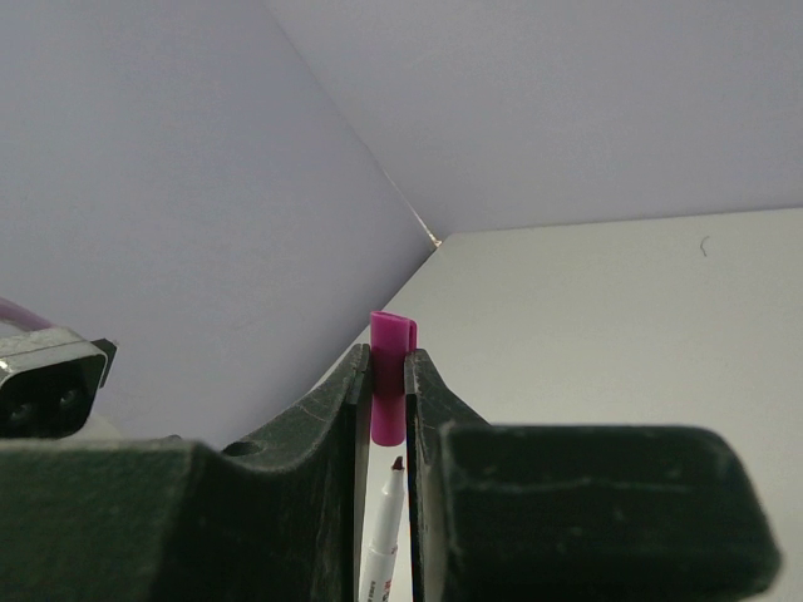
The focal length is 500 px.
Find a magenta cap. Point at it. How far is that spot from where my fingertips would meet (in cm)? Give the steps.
Where the fingertips would meet: at (400, 353), depth: about 14.9 cm
Magenta cap: at (394, 332), depth: about 14.7 cm
Ahead = object depth - fingertip depth = 14.7 - 14.9 = -0.2 cm
Right of the fingertips: about -0.2 cm
Down from the fingertips: about -0.6 cm
Total distance = sqrt(ahead^2 + right^2 + down^2) = sqrt((-0.2)^2 + (-0.2)^2 + (-0.6)^2) = 0.7 cm
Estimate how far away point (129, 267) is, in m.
0.684
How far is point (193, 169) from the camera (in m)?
0.726
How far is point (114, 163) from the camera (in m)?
0.666
